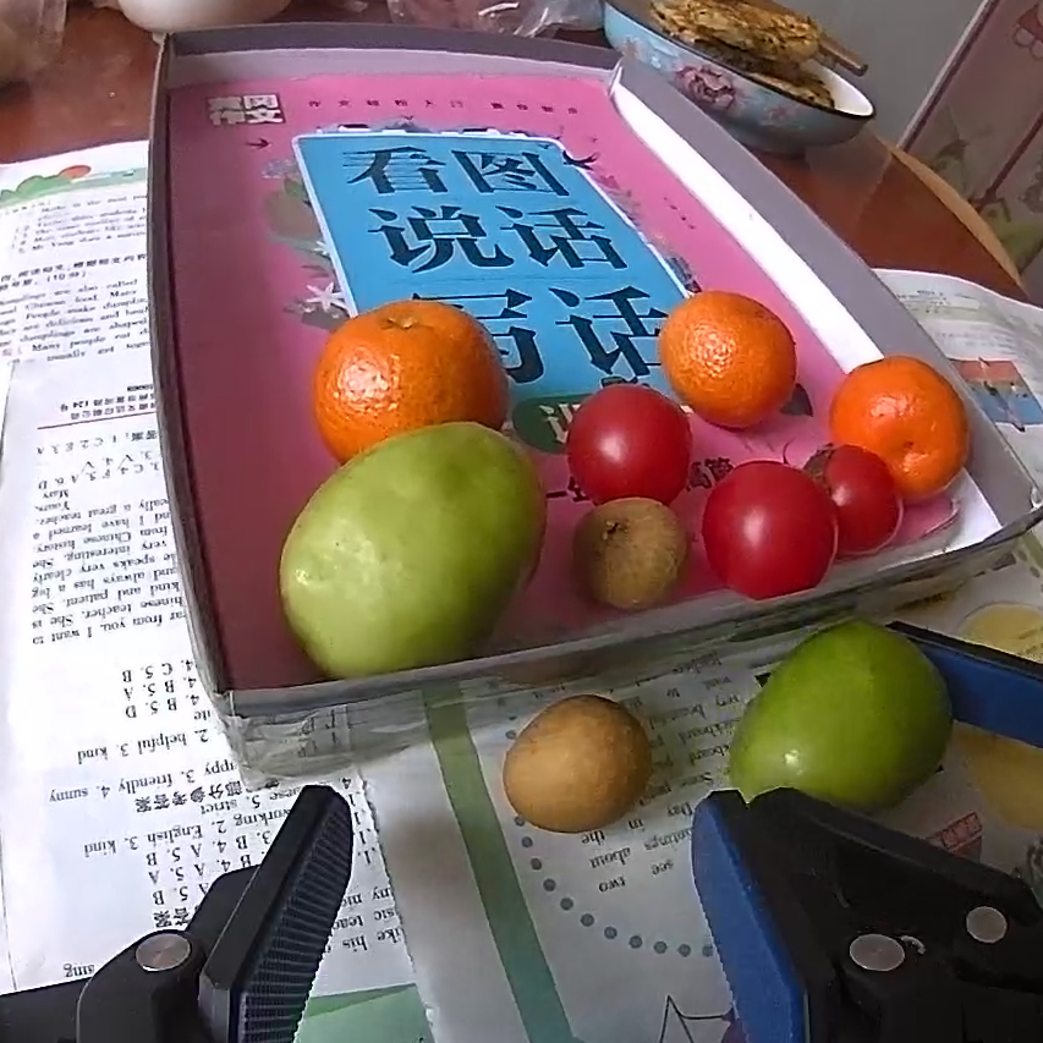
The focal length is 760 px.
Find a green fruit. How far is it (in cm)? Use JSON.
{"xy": [405, 559], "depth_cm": 11.3}
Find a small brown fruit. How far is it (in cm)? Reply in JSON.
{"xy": [581, 763], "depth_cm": 12.9}
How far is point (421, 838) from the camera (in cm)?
13.6
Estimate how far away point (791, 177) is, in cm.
36.3
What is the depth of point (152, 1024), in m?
0.061
